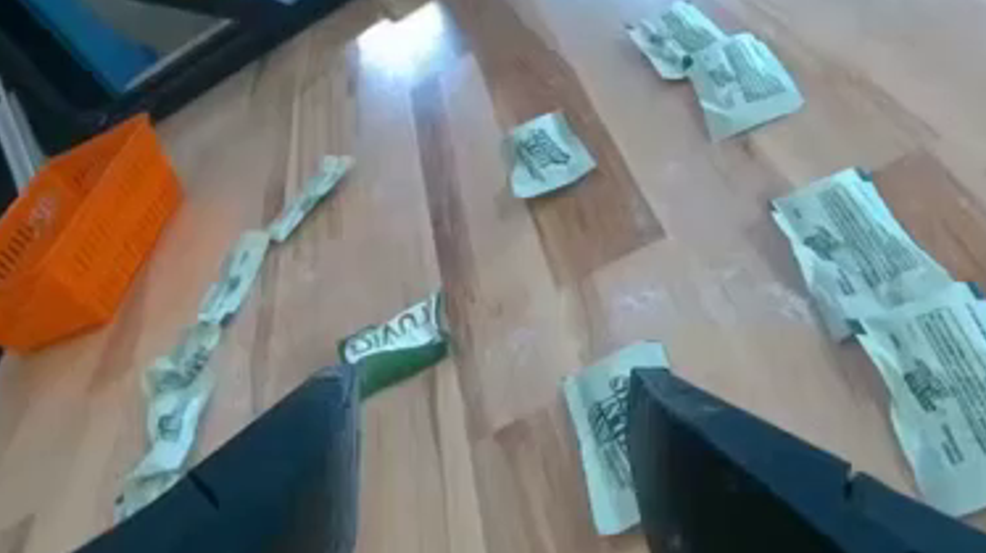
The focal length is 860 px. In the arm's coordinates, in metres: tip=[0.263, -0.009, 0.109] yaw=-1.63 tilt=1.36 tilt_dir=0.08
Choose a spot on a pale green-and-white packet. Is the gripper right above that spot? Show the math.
Pale green-and-white packet: at (868, 272)
Where the gripper would land: below the image
Error right in the image ≈ 0.064 m
Error up in the image ≈ 0.118 m
Image right, in the arm's axes = (cos(yaw), sin(yaw)) = (cos(-1.63), sin(-1.63)) = (-0.059, -0.998)
Image up, in the arm's axes = (-sin(yaw), cos(yaw)) = (0.998, -0.059)
Move = error right * image right + error up * image up = 0.064 * (-0.059, -0.998) + 0.118 * (0.998, -0.059) = (0.114, -0.071) m
Goal = tip + move = (0.263, -0.009) + (0.114, -0.071) = (0.377, -0.080) m
Length of the move = sqrt(0.114^2 + (-0.071)^2) = 0.134 m
Lined up (within 0.02 m)? 0.134 >= 0.02, so no
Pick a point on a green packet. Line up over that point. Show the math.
Green packet: at (394, 346)
Where the gripper would land: below the image
Error right in the image ≈ -0.093 m
Error up in the image ≈ 0.171 m
Image right, in the arm's axes = (cos(yaw), sin(yaw)) = (cos(-1.63), sin(-1.63)) = (-0.059, -0.998)
Image up, in the arm's axes = (-sin(yaw), cos(yaw)) = (0.998, -0.059)
Move = error right * image right + error up * image up = -0.093 * (-0.059, -0.998) + 0.171 * (0.998, -0.059) = (0.176, 0.083) m
Goal = tip + move = (0.263, -0.009) + (0.176, 0.083) = (0.439, 0.074) m
Length of the move = sqrt(0.176^2 + 0.083^2) = 0.195 m
Already lined up (within 0.02 m)? 0.195 >= 0.02, so no
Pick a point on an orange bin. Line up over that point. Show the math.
Orange bin: at (35, 288)
Where the gripper would land: below the image
Error right in the image ≈ -0.304 m
Error up in the image ≈ 0.298 m
Image right, in the arm's axes = (cos(yaw), sin(yaw)) = (cos(-1.63), sin(-1.63)) = (-0.059, -0.998)
Image up, in the arm's axes = (-sin(yaw), cos(yaw)) = (0.998, -0.059)
Move = error right * image right + error up * image up = -0.304 * (-0.059, -0.998) + 0.298 * (0.998, -0.059) = (0.315, 0.286) m
Goal = tip + move = (0.263, -0.009) + (0.315, 0.286) = (0.578, 0.277) m
Length of the move = sqrt(0.315^2 + 0.286^2) = 0.425 m
Already lined up (within 0.02 m)? 0.425 >= 0.02, so no
